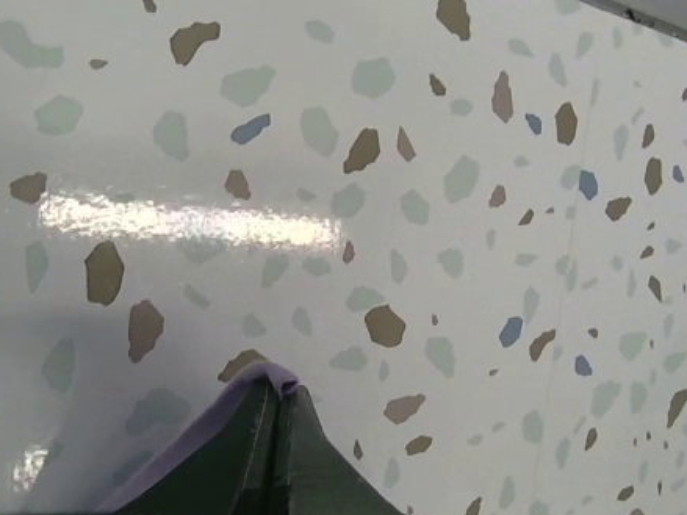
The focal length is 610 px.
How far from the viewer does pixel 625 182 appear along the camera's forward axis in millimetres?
315

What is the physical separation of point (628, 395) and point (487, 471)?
10.3 cm

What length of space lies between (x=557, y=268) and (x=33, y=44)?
0.779 ft

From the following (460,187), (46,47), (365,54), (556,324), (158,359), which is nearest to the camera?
(46,47)

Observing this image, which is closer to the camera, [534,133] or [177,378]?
[177,378]

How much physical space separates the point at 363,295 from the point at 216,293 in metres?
0.061

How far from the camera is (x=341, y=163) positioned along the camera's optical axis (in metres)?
0.233

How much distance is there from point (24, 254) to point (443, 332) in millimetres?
168

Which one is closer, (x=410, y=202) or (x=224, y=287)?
(x=224, y=287)

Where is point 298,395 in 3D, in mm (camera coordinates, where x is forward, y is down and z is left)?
(127, 29, 10)

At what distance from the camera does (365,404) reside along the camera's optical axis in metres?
0.249

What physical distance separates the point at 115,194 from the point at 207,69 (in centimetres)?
5.2

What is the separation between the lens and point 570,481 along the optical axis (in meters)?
0.319

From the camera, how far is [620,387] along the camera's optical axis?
13.06 inches

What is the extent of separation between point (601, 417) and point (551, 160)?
0.142m

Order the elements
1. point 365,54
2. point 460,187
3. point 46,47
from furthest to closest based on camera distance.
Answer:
1. point 460,187
2. point 365,54
3. point 46,47

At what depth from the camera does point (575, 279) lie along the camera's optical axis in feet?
0.998

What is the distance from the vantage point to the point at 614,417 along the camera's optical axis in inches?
13.05

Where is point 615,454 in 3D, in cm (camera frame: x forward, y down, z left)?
(33.6, 10.9, -15.0)

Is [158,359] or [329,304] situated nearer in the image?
[158,359]

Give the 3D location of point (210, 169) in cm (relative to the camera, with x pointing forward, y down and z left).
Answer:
(20.7, -3.0, 4.5)

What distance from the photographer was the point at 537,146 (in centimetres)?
28.2

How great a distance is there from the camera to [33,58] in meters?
0.177
